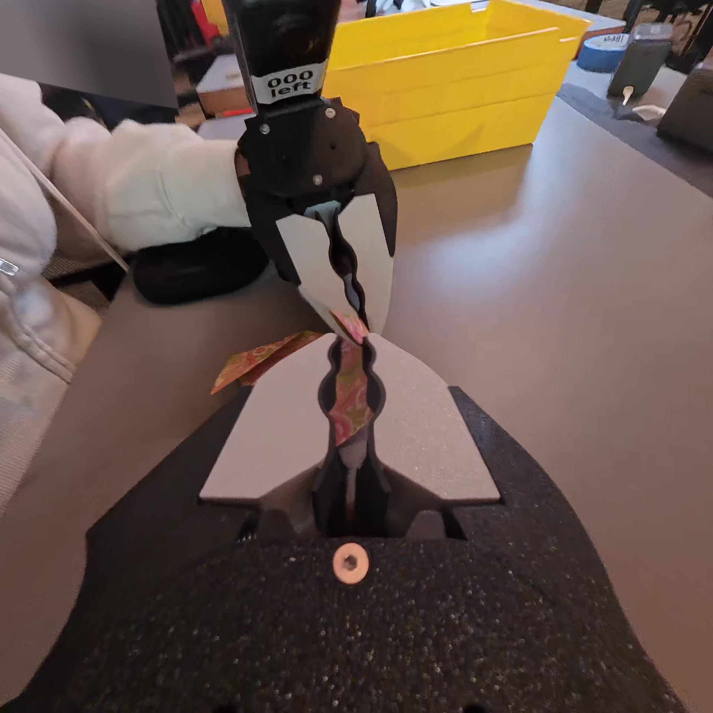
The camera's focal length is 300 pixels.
Q: Between the spot at (263, 221) and the spot at (612, 560), what's the distance, in mm? Tell me briefly.
A: About 247 mm apart.
Q: Of the spot at (263, 221) and the spot at (612, 560), which one is farther from the camera? Tell me briefly.
A: The spot at (263, 221), by depth.
Q: Please tell me the depth of the spot at (107, 334) as seen from the camera. I need it in mm. Tell me briefly.
A: It's about 254 mm away.
Q: Quick one: depth of the spot at (604, 7), in mm? Tell me briefly.
A: Roughly 2909 mm from the viewpoint.
Q: What's the 3D distance the spot at (9, 98) to the spot at (503, 480), in mm? Tell me briefly.
A: Roughly 418 mm.
Q: Is it more than 310 mm from the camera to the spot at (313, 523)? Yes or no?
A: no
Q: checking depth order, the spot at (503, 480) or the spot at (9, 98) nearer the camera? Tell me briefly.
A: Looks like the spot at (503, 480).
Q: Say how far the spot at (313, 523) is from the spot at (604, 7). I need it in mm. Tell me briefly.
A: Estimated: 5065 mm.
